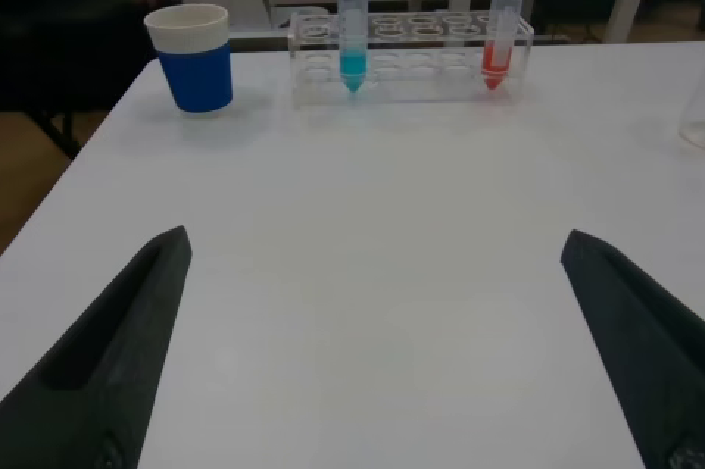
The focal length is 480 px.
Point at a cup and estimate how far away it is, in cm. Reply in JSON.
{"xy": [189, 28], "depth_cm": 41.8}
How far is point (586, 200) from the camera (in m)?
0.372
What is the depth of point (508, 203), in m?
0.371
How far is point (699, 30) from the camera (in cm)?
271.3
